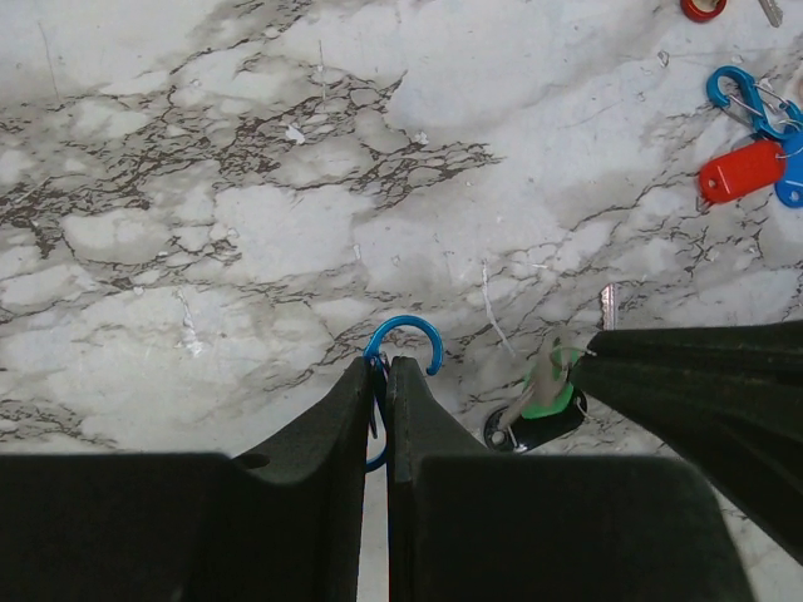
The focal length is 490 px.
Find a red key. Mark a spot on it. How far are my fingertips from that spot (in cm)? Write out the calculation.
Where the fingertips would meet: at (382, 368), depth ≈ 14.9 cm
Red key: at (750, 168), depth ≈ 23.7 cm
Forward = object depth - fingertip depth = 23.7 - 14.9 = 8.8 cm
Right of the fingertips ≈ 17.5 cm
Down from the fingertips ≈ -8.6 cm
Total distance = √(forward² + right² + down²) = √(8.8² + 17.5² + (-8.6)²) = 21.4 cm
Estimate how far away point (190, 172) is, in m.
0.20
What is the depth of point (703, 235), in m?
0.24
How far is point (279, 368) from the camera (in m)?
0.20
